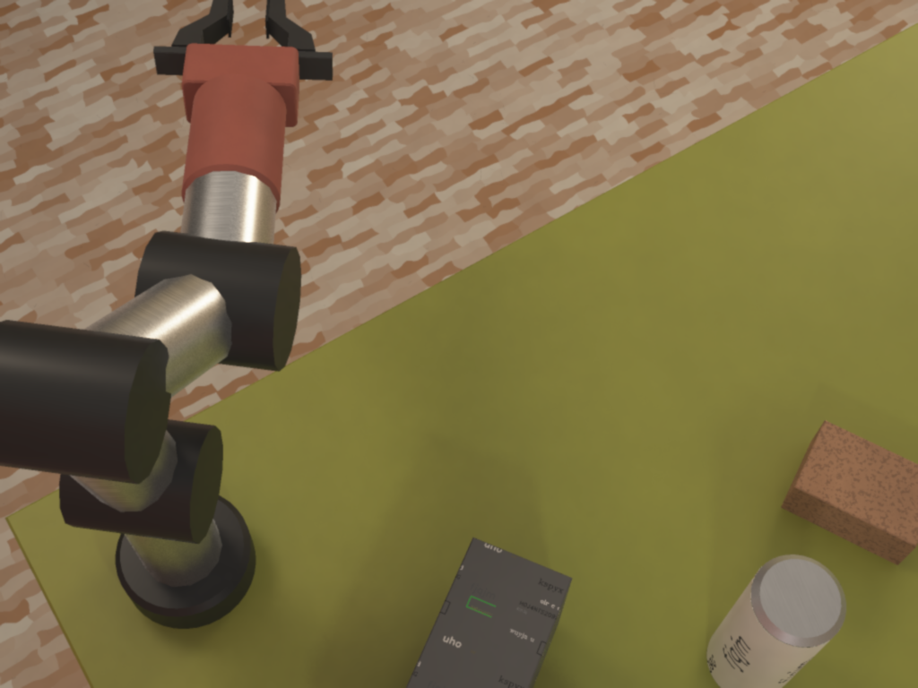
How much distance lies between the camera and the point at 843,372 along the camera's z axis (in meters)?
0.900

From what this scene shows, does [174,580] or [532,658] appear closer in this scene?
[532,658]

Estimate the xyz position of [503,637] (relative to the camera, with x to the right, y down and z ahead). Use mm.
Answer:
(26, 169, 701)

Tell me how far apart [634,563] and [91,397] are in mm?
427

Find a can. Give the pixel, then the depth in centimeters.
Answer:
(776, 624), 66.8 centimeters

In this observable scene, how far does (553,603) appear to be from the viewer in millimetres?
711

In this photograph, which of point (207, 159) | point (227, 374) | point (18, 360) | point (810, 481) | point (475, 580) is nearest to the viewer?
point (18, 360)

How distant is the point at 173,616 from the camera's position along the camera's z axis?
30.28 inches

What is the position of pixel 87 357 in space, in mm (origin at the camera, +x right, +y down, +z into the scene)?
(-162, 6, 531)

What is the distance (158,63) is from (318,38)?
4.242 feet

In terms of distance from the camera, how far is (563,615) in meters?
0.805

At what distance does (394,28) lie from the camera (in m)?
2.010

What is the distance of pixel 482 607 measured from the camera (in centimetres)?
70.9

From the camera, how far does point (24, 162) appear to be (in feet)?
6.102

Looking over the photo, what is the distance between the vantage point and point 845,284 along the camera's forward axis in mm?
938

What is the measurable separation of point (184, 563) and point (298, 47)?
1.060ft

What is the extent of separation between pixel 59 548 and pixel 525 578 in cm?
32.5

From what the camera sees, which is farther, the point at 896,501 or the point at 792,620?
the point at 896,501
